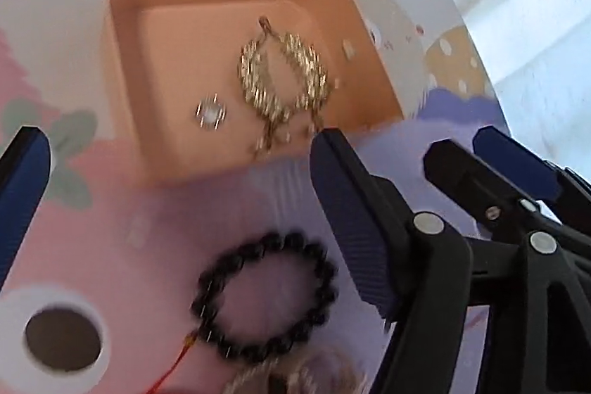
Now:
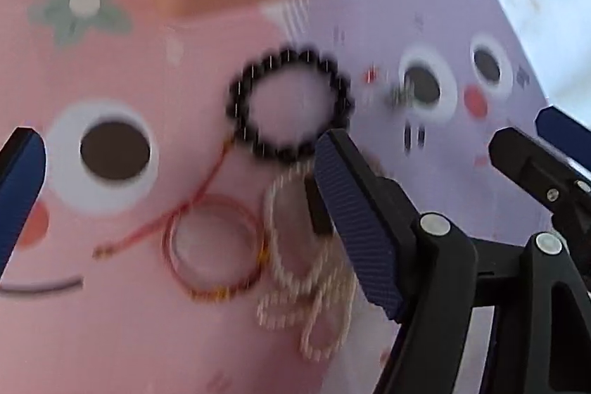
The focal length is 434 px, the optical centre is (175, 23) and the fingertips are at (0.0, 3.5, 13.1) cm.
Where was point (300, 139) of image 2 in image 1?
[271, 334]
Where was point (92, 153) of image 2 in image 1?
[38, 340]
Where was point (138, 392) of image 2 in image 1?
out of view
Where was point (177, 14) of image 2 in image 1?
[147, 183]
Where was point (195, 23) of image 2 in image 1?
[168, 196]
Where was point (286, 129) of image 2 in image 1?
[257, 323]
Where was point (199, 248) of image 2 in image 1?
out of view
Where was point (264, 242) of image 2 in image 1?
out of view
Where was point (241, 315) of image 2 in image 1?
out of view
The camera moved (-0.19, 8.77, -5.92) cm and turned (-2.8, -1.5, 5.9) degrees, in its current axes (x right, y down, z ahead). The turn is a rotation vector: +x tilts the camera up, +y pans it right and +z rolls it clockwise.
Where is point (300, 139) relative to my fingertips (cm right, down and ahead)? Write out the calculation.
Same point in image 1: (271, 334)
Lens distortion: too large to triangulate
Depth by eye ≈ 26.9 cm
Right of the camera ≈ 8.2 cm
Down from the camera ≈ 7.6 cm
From the fingertips = (right, down, depth) − fingertips = (8.2, 7.6, 26.9) − (0.0, 3.5, 13.1) = (8.2, 4.1, 13.8) cm
Between the fingers? no
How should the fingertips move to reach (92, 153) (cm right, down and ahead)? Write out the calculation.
Same point in image 1: (38, 340)
Lens distortion: too large to triangulate
Depth by eye ≈ 24.3 cm
Right of the camera ≈ -4.8 cm
Down from the camera ≈ 7.6 cm
From the fingertips = (right, down, depth) − fingertips = (-4.8, 7.6, 24.3) − (0.0, 3.5, 13.1) = (-4.8, 4.1, 11.2) cm
Between the fingers? no
